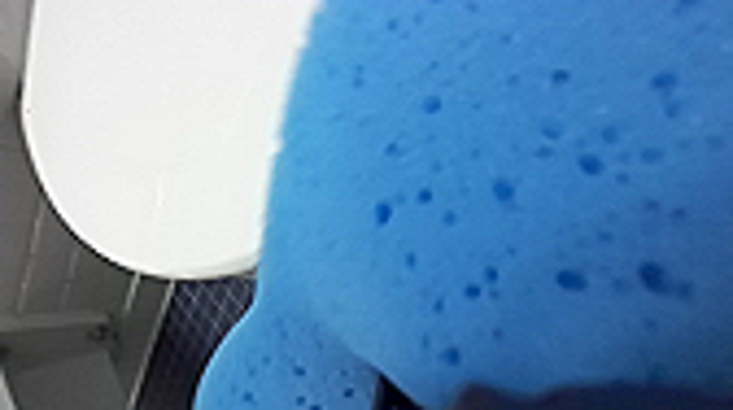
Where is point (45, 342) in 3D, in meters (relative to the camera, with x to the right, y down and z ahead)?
(-0.715, 0.309, 0.871)

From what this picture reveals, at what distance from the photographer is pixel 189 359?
102.9 centimetres

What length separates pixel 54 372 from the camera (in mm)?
899

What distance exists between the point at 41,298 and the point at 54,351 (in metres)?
0.14

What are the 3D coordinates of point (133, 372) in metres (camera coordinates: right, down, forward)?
(-0.656, 0.484, 1.114)

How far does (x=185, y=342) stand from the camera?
1.04m

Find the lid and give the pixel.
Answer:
[163, 133]

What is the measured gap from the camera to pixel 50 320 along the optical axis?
872mm

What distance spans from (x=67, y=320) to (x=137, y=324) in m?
0.19

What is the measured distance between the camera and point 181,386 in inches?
41.27

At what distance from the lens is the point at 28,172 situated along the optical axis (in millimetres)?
706

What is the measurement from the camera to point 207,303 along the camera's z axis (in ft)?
3.26

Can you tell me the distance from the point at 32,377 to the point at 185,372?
0.33 meters

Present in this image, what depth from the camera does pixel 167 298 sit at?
1.10 meters
